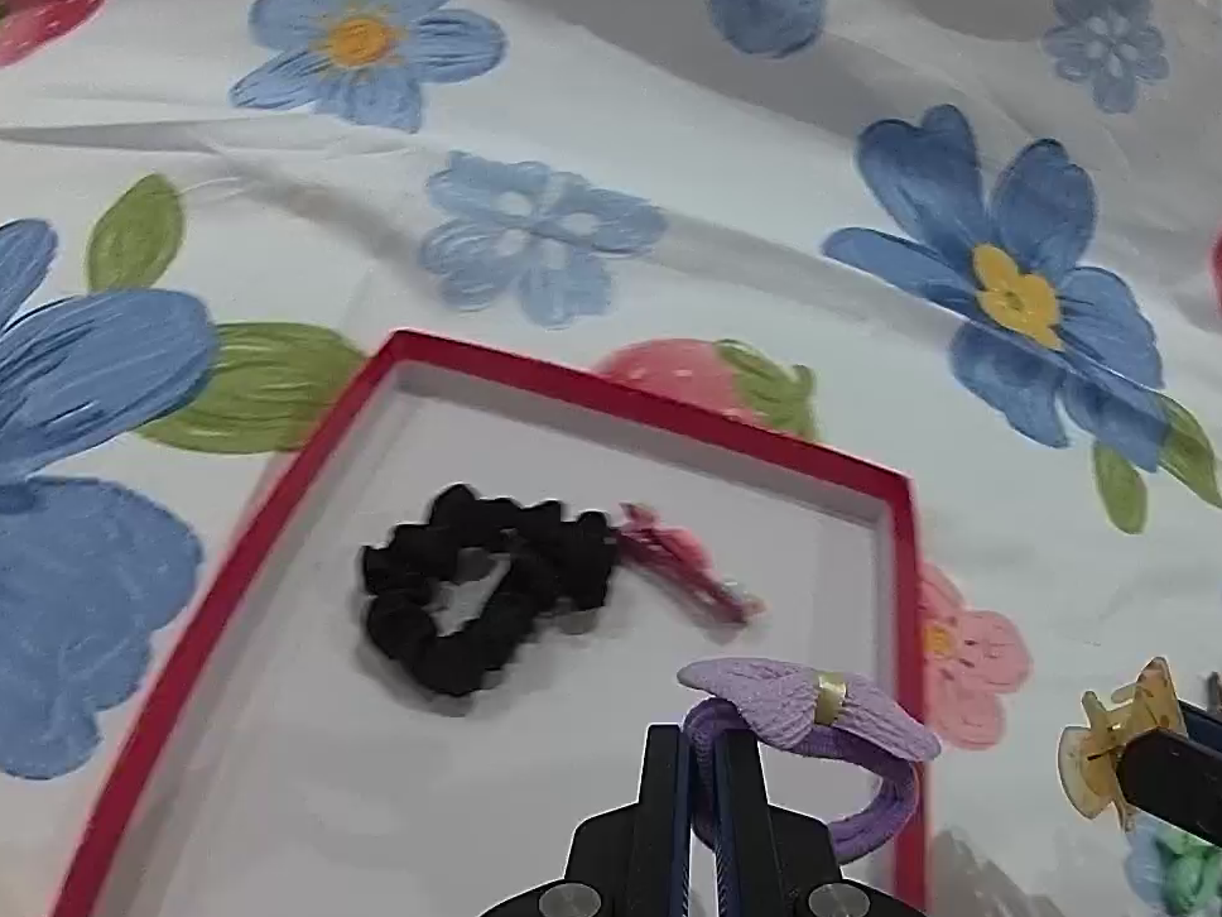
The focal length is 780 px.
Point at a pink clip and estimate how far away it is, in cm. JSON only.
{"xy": [665, 551], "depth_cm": 26.4}
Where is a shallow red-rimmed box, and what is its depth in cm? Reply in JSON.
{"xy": [630, 414], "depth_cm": 29.6}
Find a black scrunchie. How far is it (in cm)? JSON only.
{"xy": [559, 562], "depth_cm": 23.8}
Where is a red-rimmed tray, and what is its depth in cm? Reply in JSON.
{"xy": [279, 791], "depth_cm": 18.3}
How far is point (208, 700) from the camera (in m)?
0.187
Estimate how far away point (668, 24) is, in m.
0.362
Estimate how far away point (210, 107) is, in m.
0.290
